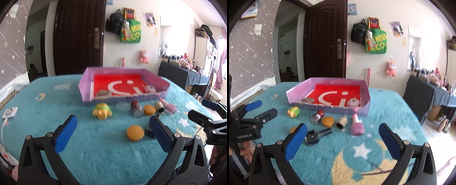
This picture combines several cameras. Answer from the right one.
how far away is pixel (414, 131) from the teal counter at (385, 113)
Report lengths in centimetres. The distance is about 13.0 cm.
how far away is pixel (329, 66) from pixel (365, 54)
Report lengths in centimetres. The distance is about 57.3 cm.
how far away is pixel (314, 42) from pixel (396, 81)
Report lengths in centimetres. The distance is about 144.2 cm.
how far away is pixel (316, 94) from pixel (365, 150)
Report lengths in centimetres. The distance is about 34.7 cm.
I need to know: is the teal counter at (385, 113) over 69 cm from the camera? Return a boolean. false
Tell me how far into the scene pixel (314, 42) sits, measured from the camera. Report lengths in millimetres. 1050 mm or so.
